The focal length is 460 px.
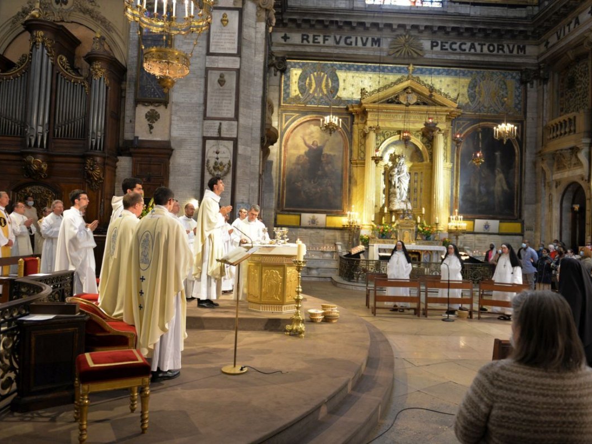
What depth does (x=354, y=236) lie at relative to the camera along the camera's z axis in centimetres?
1786

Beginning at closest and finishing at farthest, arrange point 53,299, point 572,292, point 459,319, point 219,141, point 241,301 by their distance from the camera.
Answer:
point 572,292, point 53,299, point 241,301, point 459,319, point 219,141

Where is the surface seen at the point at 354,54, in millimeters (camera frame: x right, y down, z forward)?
(2408, -6869, 18606)

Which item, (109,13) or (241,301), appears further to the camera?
(109,13)

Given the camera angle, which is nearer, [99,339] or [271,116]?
[99,339]

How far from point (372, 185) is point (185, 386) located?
14788 millimetres

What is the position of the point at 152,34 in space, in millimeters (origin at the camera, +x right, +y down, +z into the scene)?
(-3670, -4817, 11702)

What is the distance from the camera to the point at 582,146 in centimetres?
1524

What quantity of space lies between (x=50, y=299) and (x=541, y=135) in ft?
61.8

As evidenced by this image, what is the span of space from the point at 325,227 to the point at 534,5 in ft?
40.7

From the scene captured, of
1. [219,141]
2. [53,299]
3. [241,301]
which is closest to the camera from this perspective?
[53,299]

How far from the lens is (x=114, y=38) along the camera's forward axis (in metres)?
12.2

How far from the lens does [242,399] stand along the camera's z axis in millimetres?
3771

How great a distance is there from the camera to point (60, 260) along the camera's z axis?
6.79 metres

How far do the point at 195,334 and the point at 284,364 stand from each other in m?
1.70

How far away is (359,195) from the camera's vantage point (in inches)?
723

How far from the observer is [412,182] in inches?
743

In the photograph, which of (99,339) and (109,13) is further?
(109,13)

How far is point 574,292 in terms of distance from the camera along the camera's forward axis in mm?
3782

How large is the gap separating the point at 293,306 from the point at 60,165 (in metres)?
7.30

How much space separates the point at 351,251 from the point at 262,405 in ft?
38.1

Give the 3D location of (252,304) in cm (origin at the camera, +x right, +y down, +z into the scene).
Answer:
(-65, 125, 689)

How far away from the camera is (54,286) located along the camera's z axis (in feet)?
17.5
